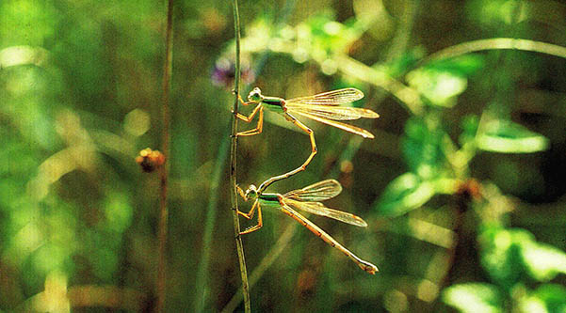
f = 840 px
### How much more depth does the green leaf seen at (509, 138) have than the damselfly seen at (308, 110)? Answer in millimeters.
44 mm farther.

### The surface at (440, 82) is how far from the camera? Answer in millimeters.
I'd estimate 254 mm.

### Can you tell how far the mating damselfly pair is from the camera? Answer in millimeters.
The depth is 199 mm.

### please estimate depth for the surface at (313, 47)
Answer in millimeters.
247 mm from the camera.

### How distant is the damselfly seen at (308, 110) from the mating damselfly pair seen at (315, 191)? Answer in millimeters.
Approximately 19 mm.

### Let me know whether the surface at (9, 78) is farther from the camera than 200 mm.
Yes

### Compute the depth of the surface at (216, 265) in camera coordinates. Answer in millimeters.
329 mm.

### Straight-line distance, the green leaf seen at (509, 138) to the surface at (216, 265)? Answer in millimeters.
Close to 134 mm.

